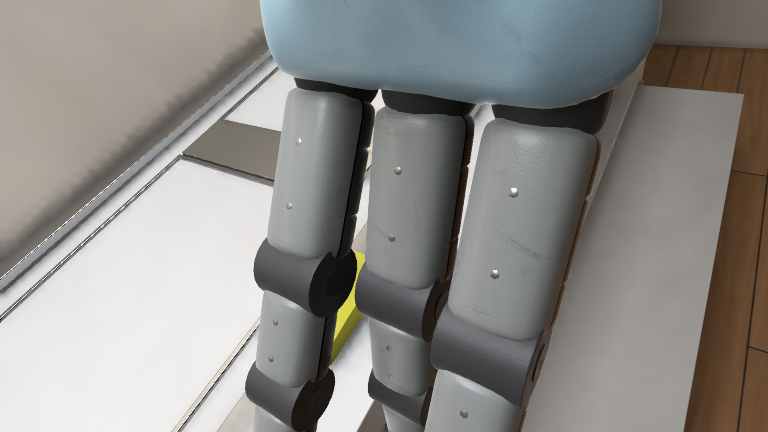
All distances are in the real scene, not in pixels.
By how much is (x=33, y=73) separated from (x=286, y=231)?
30.72 inches

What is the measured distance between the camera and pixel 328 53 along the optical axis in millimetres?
96

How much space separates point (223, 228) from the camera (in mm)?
649

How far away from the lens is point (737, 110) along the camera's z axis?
4.377 feet

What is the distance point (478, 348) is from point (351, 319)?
38.3cm

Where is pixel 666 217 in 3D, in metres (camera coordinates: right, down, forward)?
(0.745, 0.004, 1.152)

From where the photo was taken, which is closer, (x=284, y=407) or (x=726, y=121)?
(x=284, y=407)

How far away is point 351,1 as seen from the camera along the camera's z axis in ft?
0.27

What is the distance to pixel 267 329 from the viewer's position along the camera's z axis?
0.14 metres

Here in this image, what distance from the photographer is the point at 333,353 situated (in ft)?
1.51

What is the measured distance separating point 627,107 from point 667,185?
341mm

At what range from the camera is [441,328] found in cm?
10.5

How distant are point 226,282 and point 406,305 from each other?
0.51 m

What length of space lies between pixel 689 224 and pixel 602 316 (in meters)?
0.36

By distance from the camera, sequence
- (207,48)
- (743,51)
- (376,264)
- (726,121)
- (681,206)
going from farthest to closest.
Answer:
1. (743,51)
2. (726,121)
3. (681,206)
4. (207,48)
5. (376,264)

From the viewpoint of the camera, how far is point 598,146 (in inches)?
3.61

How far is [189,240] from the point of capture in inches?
25.59

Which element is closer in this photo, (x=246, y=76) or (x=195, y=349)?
(x=195, y=349)

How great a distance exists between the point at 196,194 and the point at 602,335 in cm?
90.6

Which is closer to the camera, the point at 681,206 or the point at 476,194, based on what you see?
the point at 476,194

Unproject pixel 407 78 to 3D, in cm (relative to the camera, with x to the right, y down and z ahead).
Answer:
(0.5, -2.8, 8.9)

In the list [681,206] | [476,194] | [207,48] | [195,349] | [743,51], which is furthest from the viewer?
[743,51]

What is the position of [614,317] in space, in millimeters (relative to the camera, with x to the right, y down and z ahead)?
(535, 236, 1014)
